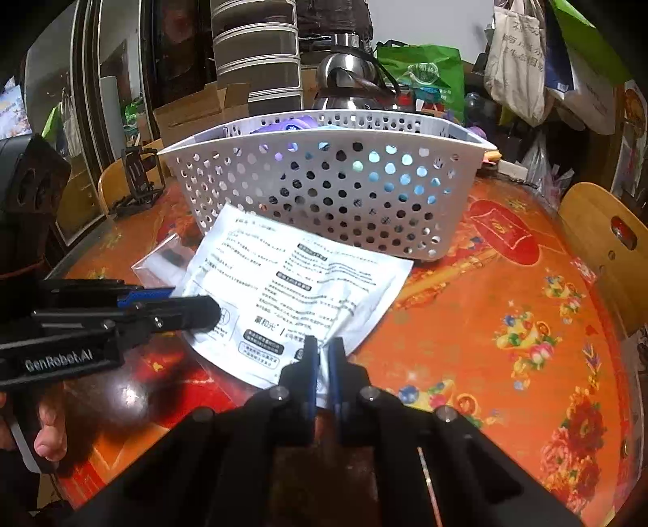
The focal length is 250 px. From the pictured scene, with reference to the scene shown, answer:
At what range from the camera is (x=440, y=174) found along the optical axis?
0.153m

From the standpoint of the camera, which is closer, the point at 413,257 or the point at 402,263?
the point at 402,263

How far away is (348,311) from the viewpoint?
0.470 feet

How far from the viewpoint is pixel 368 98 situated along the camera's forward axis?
1.180ft

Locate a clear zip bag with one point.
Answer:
(166, 260)

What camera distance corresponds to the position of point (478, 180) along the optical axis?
41.2 cm

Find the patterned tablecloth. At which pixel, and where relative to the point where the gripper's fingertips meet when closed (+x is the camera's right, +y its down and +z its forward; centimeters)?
(506,324), offset (15.7, 0.4, 3.8)

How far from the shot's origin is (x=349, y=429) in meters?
0.069

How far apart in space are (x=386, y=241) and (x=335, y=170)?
0.257 feet

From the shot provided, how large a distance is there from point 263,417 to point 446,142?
17.9cm

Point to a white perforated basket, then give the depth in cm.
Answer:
[324, 191], 18.2 cm

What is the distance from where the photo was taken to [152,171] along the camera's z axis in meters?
0.574

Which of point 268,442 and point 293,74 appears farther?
point 293,74

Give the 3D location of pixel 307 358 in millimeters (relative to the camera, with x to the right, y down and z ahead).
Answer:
(-7, 37, 109)

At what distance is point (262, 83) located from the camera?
0.470 metres

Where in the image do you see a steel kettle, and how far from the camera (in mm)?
[348,77], 329 mm

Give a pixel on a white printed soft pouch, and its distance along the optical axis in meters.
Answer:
(300, 292), 0.155 meters

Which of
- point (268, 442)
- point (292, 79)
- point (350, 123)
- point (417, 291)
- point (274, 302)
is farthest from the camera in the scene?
point (292, 79)

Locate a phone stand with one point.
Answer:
(140,183)

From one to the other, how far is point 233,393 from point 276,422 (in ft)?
0.297

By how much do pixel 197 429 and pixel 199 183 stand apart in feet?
0.684

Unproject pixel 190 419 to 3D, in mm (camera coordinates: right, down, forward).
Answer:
(-43, 46, 63)

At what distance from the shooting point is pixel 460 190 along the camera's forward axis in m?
0.160
